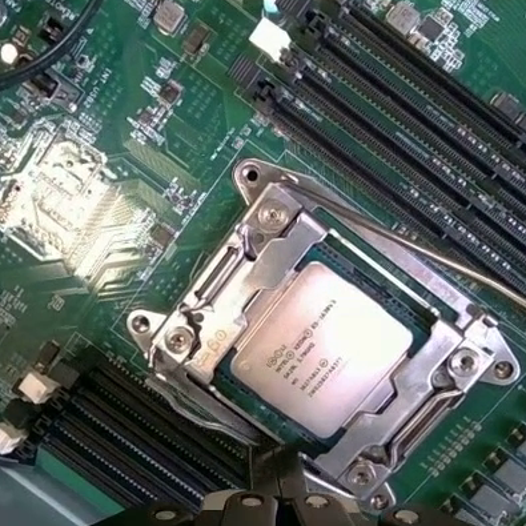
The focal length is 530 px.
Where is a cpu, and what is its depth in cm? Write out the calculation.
Location: (317, 350)
Edges: (272, 406), (367, 296)
Span in the image = √((367 - 272)² + (406 - 296)²) = 145 px
True span ≈ 4.2 cm
Distance from the camera = focal length × true span / span in the image = 530 × 4.2 / 145 = 15.4 cm
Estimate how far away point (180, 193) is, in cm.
15.4
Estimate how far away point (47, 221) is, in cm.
16.0
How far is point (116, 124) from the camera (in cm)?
15.3
